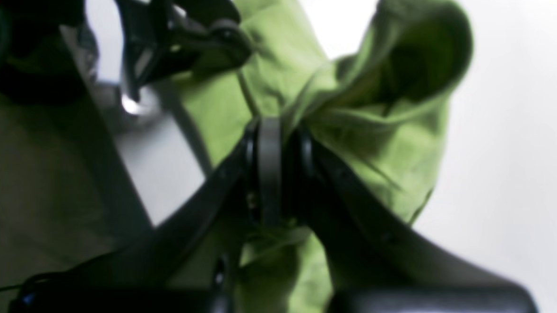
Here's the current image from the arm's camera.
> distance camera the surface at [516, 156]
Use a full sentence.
The camera is separated from the surface at [516, 156] by 9.0 in.
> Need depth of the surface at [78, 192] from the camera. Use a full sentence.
The camera is separated from the surface at [78, 192] by 34.9 in.
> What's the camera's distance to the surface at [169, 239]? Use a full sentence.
The estimated depth of the surface at [169, 239] from the camera is 2.3 in.
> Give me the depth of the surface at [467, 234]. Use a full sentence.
The surface at [467, 234] lies at roughly 9.0 in from the camera.
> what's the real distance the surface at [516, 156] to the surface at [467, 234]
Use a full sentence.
A string stretched from the surface at [516, 156] to the surface at [467, 234] would measure 3.3 in.
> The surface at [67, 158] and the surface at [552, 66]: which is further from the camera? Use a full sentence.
Between the surface at [67, 158] and the surface at [552, 66], the one lying at greater depth is the surface at [67, 158].
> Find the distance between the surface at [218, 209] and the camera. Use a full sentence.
The photo places the surface at [218, 209] at a depth of 2.7 in.
